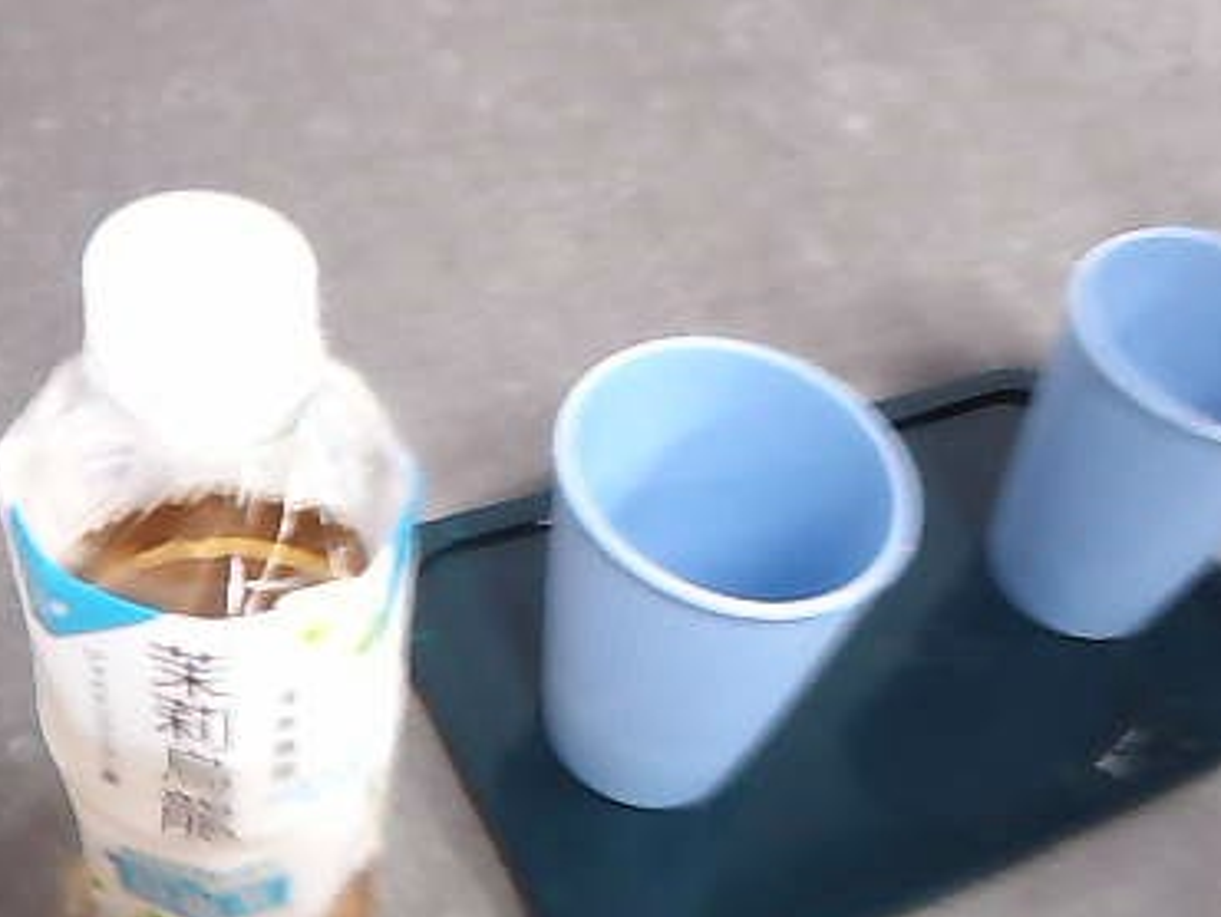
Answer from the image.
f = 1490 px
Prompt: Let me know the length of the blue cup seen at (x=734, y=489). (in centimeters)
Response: Approximately 11.7 cm.

